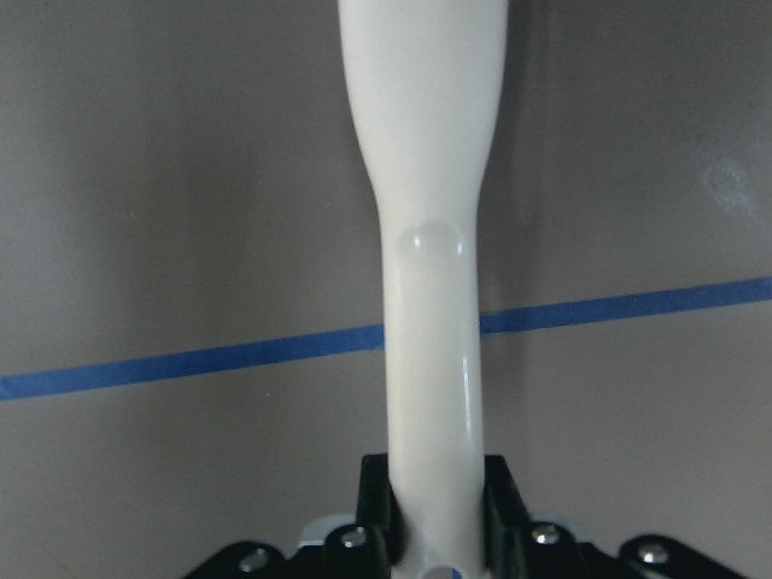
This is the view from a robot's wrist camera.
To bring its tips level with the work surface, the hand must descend 7 cm.
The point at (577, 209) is 0 cm above the work surface.
